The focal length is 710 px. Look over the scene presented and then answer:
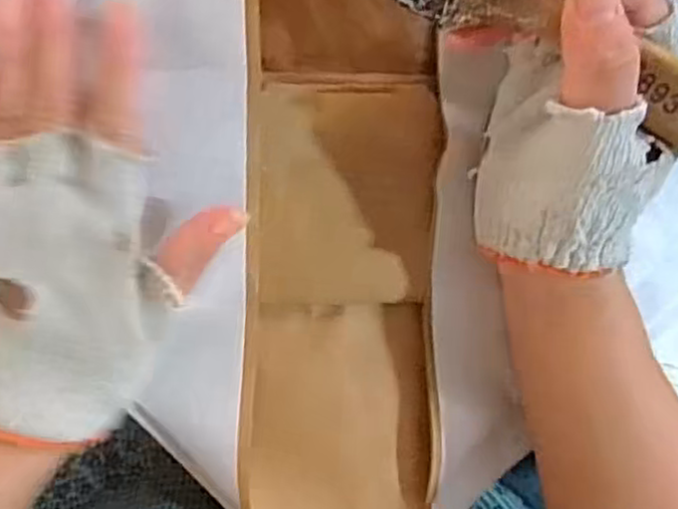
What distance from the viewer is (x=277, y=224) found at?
30.1cm

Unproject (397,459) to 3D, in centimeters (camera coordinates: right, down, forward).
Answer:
(2.6, 9.3, 33.0)

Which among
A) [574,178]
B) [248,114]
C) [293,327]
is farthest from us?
[293,327]

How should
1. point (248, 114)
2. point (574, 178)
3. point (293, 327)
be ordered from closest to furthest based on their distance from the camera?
1. point (574, 178)
2. point (248, 114)
3. point (293, 327)

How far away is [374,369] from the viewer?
0.327 metres

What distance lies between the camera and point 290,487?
32.3 centimetres

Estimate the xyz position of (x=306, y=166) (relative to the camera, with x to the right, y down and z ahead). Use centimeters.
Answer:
(-1.4, -3.7, 29.7)

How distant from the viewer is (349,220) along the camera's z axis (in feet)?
1.014

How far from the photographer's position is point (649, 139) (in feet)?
0.831

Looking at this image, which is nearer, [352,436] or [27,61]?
[27,61]

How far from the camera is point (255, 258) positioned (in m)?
0.301

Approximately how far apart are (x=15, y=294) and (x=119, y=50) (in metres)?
0.101

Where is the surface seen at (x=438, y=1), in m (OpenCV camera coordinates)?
(0.034, -0.087, 0.240)

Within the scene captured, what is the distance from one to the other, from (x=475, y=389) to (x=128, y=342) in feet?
0.518

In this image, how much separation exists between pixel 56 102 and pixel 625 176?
214mm

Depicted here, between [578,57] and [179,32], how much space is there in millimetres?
148

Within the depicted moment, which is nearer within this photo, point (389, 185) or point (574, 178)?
point (574, 178)

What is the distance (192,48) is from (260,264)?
93mm

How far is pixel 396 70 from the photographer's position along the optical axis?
0.993ft

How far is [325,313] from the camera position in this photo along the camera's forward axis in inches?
12.57

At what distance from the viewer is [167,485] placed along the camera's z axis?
0.350 metres

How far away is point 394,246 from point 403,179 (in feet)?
0.098

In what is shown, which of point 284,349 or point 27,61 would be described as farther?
point 284,349
